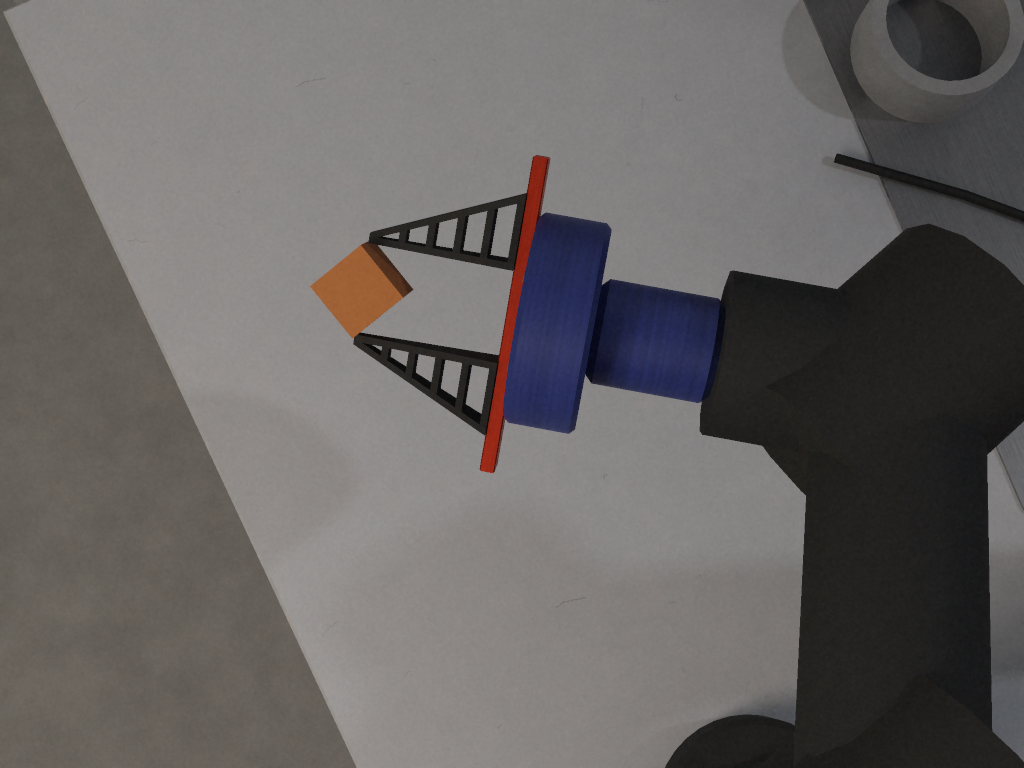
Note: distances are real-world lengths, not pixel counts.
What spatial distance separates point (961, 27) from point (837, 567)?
1.784ft

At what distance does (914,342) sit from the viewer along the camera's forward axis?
0.503 m

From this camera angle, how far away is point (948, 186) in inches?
34.75

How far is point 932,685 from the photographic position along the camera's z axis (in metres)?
0.448

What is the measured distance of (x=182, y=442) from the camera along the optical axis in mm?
1545

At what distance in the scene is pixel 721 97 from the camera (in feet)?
2.944

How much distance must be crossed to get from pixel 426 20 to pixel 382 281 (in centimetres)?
41.0

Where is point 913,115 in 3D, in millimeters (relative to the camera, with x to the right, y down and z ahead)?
(252, -169, 886)

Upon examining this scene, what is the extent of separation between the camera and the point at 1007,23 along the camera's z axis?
861mm

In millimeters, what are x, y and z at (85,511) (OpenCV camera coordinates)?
(-462, 138, 1529)

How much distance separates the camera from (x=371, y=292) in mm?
540

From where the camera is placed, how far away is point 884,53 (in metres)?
0.851

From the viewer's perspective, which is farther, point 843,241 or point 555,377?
point 843,241

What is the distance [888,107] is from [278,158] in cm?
38.5

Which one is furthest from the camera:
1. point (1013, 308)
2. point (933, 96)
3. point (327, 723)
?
point (327, 723)

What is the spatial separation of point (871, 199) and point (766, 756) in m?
0.349

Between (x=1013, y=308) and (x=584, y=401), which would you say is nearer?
(x=1013, y=308)
